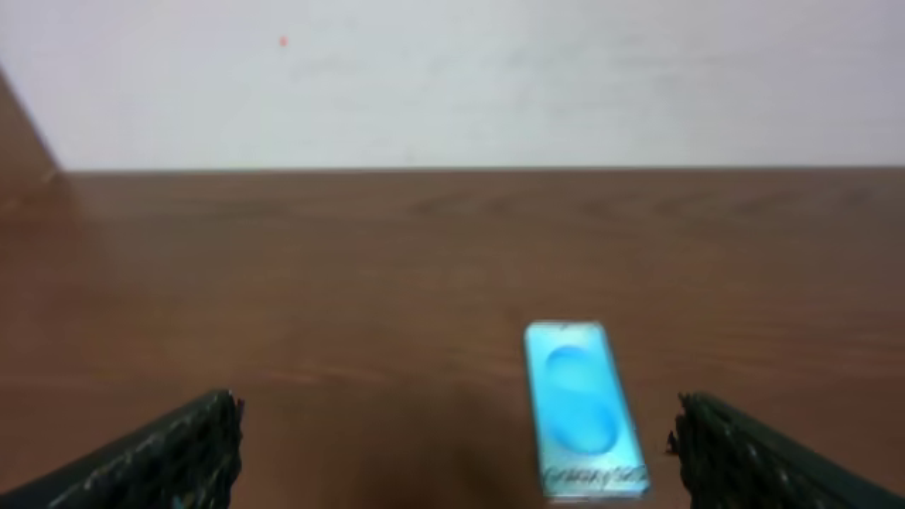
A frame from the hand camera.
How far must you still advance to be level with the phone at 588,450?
154 millimetres
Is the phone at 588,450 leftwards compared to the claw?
nope
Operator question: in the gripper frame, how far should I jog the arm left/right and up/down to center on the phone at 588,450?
right by 92 millimetres, down by 187 millimetres
